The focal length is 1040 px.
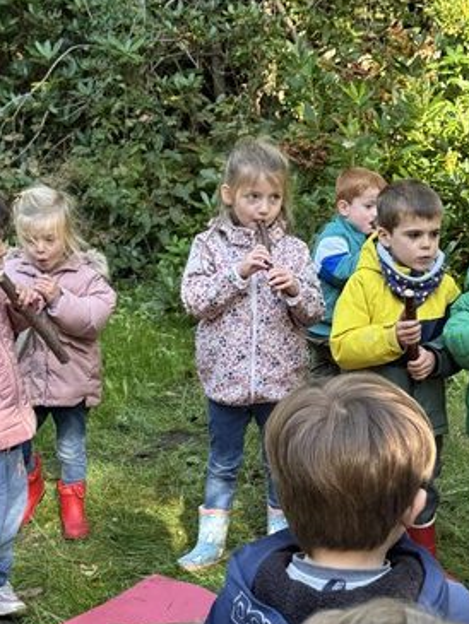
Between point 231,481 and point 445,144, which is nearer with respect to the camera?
point 231,481

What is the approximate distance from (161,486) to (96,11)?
15.4ft

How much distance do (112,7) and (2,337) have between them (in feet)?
16.8

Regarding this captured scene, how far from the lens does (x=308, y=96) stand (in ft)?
25.2

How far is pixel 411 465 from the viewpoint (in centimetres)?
207

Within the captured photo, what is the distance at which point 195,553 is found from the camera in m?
4.63

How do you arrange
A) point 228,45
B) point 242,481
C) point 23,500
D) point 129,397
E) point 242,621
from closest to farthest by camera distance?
point 242,621, point 23,500, point 242,481, point 129,397, point 228,45

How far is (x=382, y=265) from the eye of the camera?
426 cm

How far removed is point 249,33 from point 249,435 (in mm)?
3728

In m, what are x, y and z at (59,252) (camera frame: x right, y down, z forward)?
(-0.78, -0.27, 4.70)

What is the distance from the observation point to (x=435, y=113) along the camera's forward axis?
7.49m

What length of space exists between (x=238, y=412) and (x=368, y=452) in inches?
100

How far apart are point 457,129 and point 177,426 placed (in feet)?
9.93

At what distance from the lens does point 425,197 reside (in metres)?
4.12

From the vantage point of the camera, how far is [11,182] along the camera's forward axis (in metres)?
8.70

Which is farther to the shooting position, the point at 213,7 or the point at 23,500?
the point at 213,7

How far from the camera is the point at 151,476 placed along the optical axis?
5.60m

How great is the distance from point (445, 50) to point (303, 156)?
4.38 feet

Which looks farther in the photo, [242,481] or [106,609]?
[242,481]

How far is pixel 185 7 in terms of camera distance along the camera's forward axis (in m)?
8.61

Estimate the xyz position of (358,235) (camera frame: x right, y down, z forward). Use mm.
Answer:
(645, -400, 5397)

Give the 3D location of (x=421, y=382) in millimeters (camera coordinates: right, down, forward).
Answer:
(780, 292, 4305)

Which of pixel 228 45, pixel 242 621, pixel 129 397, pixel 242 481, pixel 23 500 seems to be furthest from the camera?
pixel 228 45
